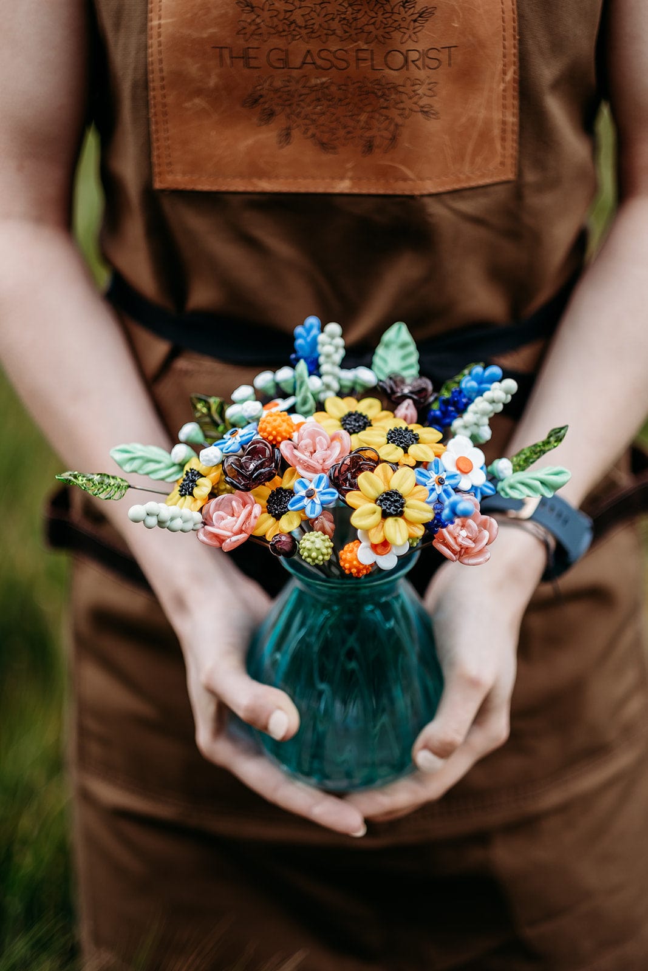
**Question:** Where along the depth axis is the spot at (258, 457), counting from the camera?
**Answer:** 49.5 cm

**Question:** Please compute the straight-line distance between the glass flower bouquet @ (341, 530) and the wristwatch @ (553, 522).
**Answer:** 10.9 cm

**Question:** What is the direct line distance between the spot at (509, 131) and the teal glass vase @ (349, 675)?
**Answer:** 25.7 cm

**Question:** I need to know: is the teal glass vase over 40 cm from the camera? Yes or no?
**Answer:** Yes

**Question:** The wristwatch — depth?
**Answer:** 61.8 cm

**Question:** Quick one: depth of the glass flower bouquet?
**Answer:** 57.1 cm

**Question:** For this image, determine the depth of the spot at (509, 131).
**Answer:** 61.2 cm

**Question:** What's the distance from my viewpoint to the spot at (492, 583)?
**Answer:** 60.7 cm

